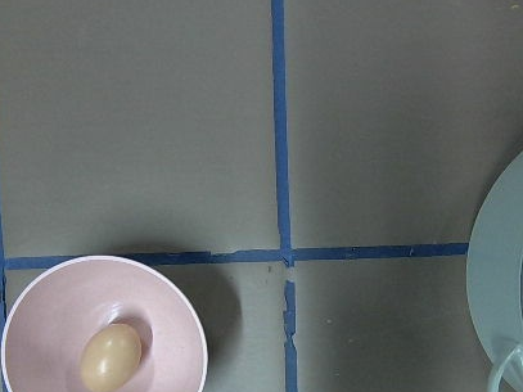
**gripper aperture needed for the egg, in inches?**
2.3 inches

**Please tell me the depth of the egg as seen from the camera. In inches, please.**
18.3 inches

